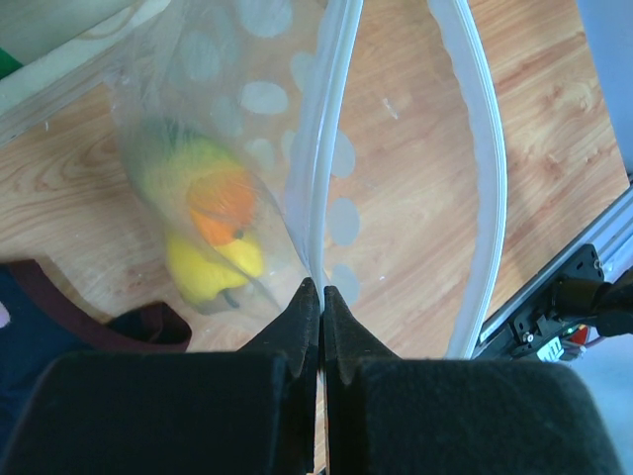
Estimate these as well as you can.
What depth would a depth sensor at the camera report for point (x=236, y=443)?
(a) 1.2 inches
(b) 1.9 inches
a
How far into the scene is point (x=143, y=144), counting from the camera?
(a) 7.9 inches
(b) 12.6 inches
b
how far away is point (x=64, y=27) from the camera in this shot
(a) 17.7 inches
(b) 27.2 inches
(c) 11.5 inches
c
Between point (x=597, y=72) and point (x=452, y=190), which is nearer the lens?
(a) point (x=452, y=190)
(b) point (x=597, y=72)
a
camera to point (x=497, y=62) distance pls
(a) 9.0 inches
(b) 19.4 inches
b
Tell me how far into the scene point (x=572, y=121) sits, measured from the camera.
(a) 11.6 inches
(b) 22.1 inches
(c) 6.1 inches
b
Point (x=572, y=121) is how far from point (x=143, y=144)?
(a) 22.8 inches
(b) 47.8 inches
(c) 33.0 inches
a
